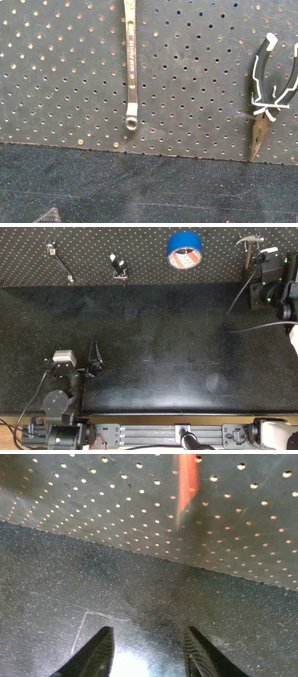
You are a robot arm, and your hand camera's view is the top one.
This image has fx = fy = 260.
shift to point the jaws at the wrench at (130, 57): 7.4 cm left, then 1.2 cm up
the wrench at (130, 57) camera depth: 30.8 cm
